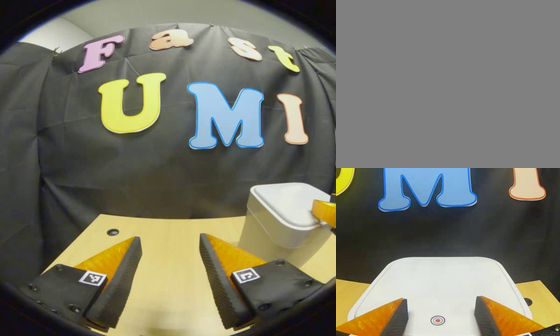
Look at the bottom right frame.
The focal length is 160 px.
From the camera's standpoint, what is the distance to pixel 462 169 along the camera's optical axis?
0.45m

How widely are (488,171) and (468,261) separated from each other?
1.289 feet

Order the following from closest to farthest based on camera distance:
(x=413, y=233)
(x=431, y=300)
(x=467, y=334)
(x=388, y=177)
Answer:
(x=467, y=334) → (x=431, y=300) → (x=388, y=177) → (x=413, y=233)

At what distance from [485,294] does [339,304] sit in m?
0.55

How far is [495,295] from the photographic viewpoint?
0.19 meters

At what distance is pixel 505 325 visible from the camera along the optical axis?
0.330ft

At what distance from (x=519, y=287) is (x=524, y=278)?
5.5cm

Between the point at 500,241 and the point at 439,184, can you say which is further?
the point at 500,241

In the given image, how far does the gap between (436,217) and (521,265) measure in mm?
431

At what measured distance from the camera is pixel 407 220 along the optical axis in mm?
507

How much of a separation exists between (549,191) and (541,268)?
38.6cm

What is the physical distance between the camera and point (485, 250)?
0.59 meters

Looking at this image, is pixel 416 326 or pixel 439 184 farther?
pixel 439 184

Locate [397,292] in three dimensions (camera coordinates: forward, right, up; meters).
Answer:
(0.191, -0.064, -0.061)

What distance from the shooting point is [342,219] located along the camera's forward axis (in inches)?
19.15

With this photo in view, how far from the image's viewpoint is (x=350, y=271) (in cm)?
58.9

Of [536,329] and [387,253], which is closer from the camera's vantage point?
[536,329]

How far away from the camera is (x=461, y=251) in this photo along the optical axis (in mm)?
578

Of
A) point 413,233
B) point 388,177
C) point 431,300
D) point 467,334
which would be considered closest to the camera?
point 467,334

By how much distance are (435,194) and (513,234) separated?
0.34 metres

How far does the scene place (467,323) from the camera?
14.5cm

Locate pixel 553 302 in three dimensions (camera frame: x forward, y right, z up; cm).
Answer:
(49.7, 42.0, -24.3)

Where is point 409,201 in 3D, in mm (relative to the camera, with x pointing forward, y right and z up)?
(473, -125, 182)
